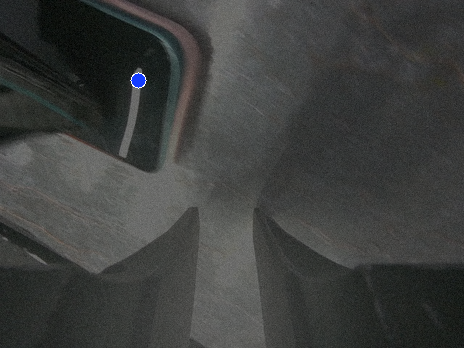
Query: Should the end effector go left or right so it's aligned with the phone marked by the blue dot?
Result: Left
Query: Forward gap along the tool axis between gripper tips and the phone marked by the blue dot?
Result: About 23 millimeters
